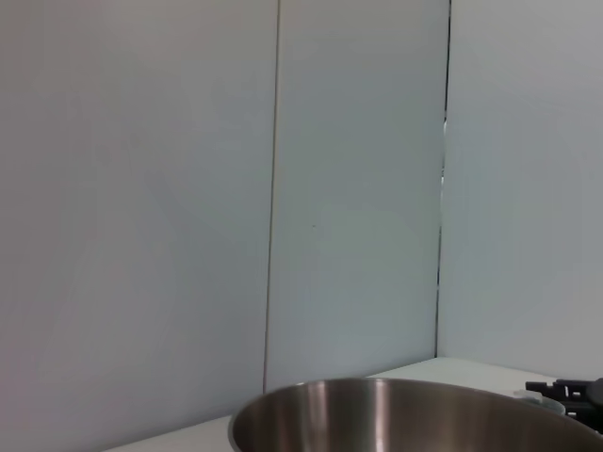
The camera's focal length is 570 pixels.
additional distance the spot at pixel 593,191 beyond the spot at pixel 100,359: 293 millimetres
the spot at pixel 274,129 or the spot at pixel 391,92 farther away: the spot at pixel 391,92
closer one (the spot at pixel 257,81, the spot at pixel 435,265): the spot at pixel 257,81
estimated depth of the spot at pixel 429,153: 932 millimetres
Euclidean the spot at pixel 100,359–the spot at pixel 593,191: 675 millimetres
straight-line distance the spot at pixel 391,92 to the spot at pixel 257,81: 278 millimetres
